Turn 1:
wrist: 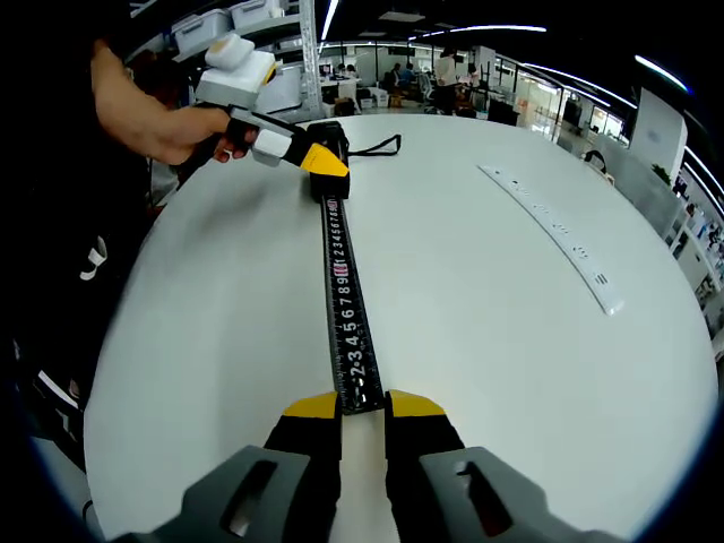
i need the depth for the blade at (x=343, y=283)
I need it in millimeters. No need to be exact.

Approximately 171 millimeters

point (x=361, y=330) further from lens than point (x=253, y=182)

Nope

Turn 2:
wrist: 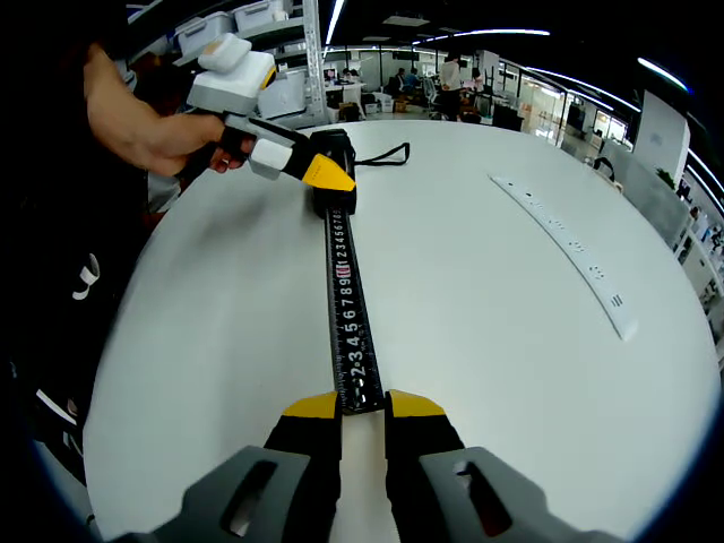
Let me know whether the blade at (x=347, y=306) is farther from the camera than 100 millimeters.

Yep

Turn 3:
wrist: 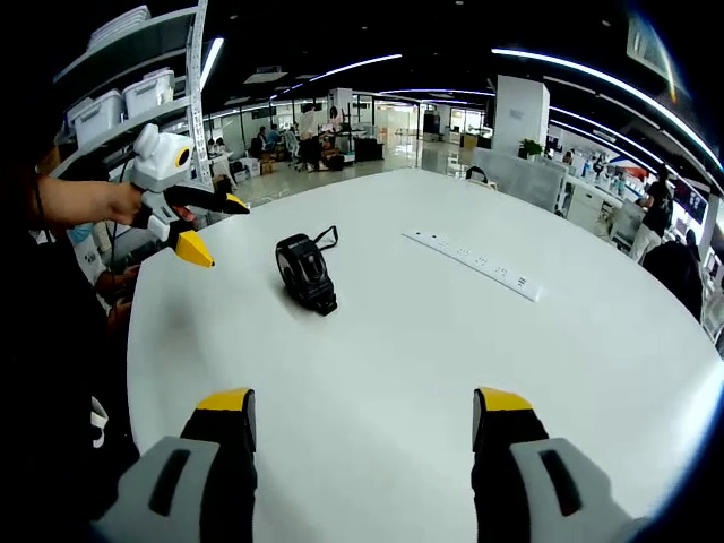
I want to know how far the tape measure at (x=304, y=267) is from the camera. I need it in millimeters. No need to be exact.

Approximately 288 millimeters

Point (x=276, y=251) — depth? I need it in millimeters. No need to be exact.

Approximately 321 millimeters

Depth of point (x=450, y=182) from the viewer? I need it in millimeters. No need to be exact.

Approximately 860 millimeters

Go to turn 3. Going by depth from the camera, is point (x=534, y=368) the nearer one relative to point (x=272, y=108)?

Yep

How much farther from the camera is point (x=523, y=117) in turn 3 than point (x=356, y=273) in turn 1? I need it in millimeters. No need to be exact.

2865 millimeters

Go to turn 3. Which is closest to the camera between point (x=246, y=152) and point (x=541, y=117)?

Point (x=541, y=117)

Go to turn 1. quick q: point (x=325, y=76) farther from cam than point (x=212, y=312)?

Yep

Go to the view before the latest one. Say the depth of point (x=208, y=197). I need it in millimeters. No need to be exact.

Approximately 327 millimeters

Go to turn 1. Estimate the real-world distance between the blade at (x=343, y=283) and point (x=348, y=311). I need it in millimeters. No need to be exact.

Approximately 25 millimeters

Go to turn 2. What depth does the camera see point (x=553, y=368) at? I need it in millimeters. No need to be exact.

Approximately 124 millimeters

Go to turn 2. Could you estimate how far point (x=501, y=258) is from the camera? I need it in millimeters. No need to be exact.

Approximately 198 millimeters

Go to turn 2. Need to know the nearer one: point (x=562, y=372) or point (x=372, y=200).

Point (x=562, y=372)

